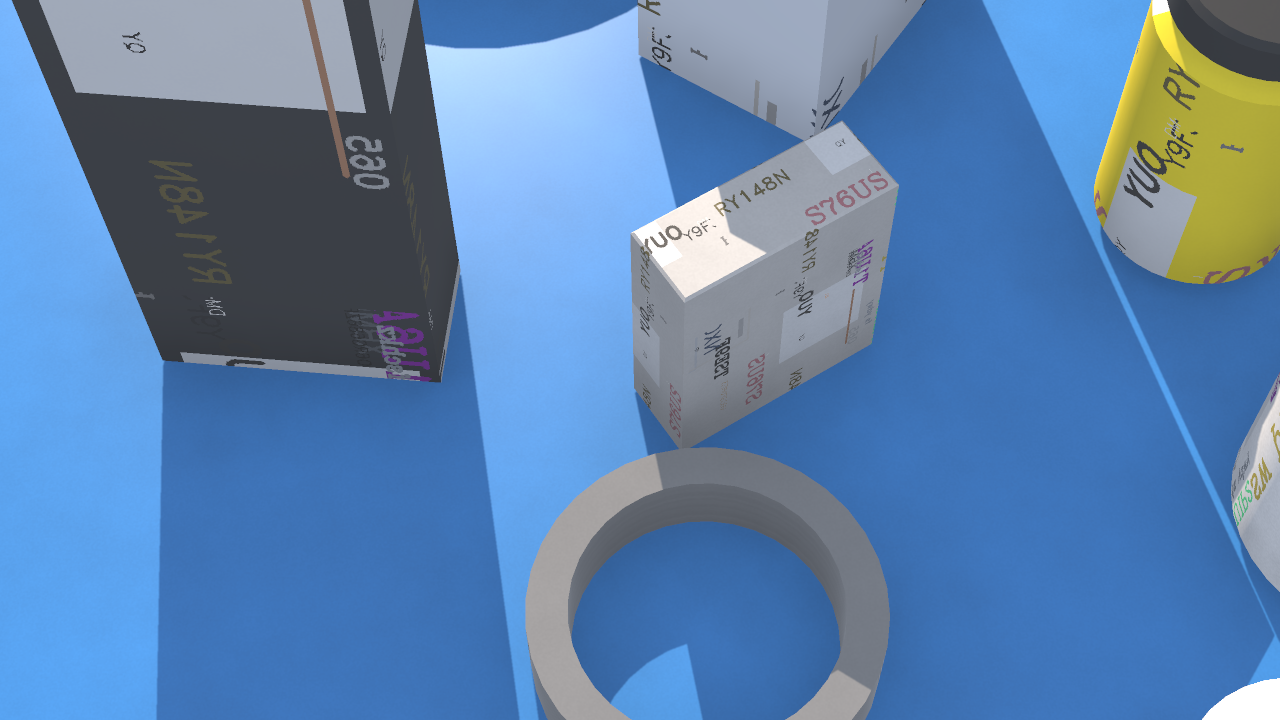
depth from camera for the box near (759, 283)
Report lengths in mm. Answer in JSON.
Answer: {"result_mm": 537}
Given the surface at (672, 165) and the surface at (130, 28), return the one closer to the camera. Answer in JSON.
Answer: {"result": "surface at (130, 28)"}
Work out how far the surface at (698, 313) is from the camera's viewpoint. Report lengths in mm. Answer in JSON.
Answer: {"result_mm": 530}
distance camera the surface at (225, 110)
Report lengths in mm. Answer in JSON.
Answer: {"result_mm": 497}
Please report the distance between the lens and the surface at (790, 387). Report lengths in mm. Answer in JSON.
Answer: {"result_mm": 601}
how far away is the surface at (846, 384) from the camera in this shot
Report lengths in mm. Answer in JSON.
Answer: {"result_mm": 604}
